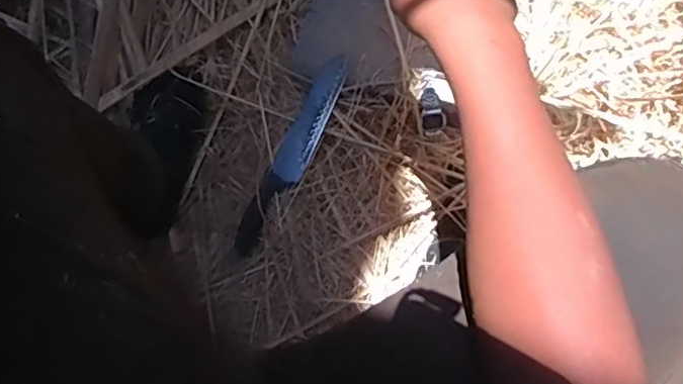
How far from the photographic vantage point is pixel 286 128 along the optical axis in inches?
31.26

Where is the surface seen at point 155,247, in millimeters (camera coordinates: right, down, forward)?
(-274, 81, 831)

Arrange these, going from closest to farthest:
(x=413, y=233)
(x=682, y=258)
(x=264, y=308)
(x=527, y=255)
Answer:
(x=527, y=255)
(x=682, y=258)
(x=264, y=308)
(x=413, y=233)

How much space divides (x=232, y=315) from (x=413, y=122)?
0.35 meters

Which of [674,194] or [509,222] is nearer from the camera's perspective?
[509,222]

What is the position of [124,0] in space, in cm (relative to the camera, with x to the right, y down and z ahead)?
(-34.2, -30.2, 86.9)

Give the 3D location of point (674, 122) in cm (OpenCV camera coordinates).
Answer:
(44.9, -9.6, 82.2)

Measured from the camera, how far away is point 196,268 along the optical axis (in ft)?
2.66

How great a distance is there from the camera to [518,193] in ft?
1.10

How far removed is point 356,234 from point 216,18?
0.42 m

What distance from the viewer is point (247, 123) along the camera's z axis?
0.81m

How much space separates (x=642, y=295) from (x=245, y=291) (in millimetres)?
518

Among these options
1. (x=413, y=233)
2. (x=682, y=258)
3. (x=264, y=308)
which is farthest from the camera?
(x=413, y=233)

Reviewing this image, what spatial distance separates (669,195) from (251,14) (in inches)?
25.72

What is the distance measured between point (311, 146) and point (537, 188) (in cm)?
48.1

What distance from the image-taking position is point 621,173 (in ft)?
1.28

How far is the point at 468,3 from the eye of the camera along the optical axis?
378 millimetres

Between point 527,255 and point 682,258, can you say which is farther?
point 682,258

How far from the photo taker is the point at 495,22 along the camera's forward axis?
0.37 m

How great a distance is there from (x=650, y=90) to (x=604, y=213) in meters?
0.53

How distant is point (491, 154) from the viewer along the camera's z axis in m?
0.35

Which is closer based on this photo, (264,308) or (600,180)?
(600,180)

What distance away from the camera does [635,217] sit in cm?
37.9
